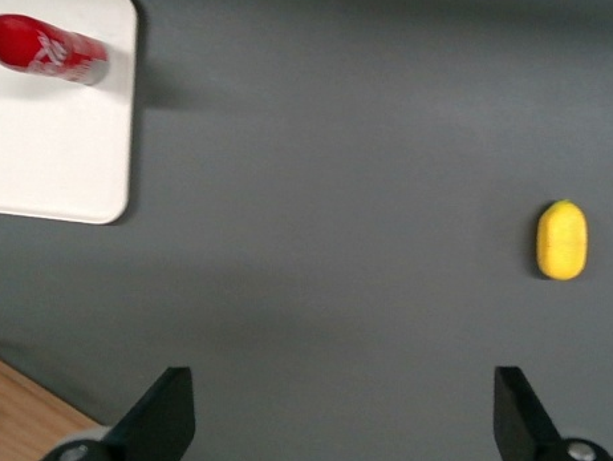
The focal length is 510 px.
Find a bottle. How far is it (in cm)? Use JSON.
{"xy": [25, 44], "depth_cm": 45.0}
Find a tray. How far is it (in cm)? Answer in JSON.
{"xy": [32, 146], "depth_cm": 58.6}
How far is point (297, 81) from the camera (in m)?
0.57
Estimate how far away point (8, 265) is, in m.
0.60
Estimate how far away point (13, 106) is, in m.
0.58
